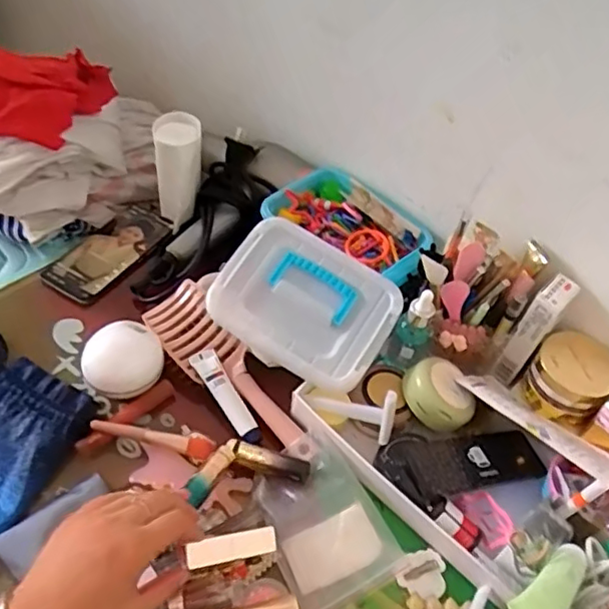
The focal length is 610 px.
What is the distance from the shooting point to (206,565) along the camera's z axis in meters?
0.462

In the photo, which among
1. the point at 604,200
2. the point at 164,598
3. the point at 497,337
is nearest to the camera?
the point at 164,598

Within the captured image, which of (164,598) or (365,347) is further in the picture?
(365,347)

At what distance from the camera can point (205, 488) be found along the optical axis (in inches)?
20.29

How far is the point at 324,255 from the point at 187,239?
0.178 metres

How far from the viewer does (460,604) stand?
1.620 ft

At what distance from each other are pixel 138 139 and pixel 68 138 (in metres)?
0.152

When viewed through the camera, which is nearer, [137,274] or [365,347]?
[365,347]

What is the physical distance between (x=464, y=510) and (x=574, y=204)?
28.9cm

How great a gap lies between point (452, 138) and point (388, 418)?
27.2 cm

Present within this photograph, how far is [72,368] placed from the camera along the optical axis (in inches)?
23.83

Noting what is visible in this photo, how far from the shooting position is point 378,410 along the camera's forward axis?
549mm

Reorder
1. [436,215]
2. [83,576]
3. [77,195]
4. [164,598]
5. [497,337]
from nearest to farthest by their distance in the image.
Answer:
[83,576] → [164,598] → [497,337] → [436,215] → [77,195]

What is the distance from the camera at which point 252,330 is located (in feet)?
1.891

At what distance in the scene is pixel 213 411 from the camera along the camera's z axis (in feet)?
2.081

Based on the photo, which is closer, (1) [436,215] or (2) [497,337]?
(2) [497,337]

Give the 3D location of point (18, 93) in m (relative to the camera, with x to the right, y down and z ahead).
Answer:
(-0.320, -0.236, 0.679)

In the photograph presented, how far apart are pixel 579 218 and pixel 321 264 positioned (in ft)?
0.785

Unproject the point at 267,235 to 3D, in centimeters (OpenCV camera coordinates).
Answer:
(-3.6, -6.8, 60.5)

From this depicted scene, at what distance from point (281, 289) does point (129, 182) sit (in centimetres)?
31.6

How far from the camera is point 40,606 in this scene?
1.245 ft

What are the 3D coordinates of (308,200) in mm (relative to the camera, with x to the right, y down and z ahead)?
(4, -118, 690)

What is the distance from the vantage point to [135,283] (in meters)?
0.675
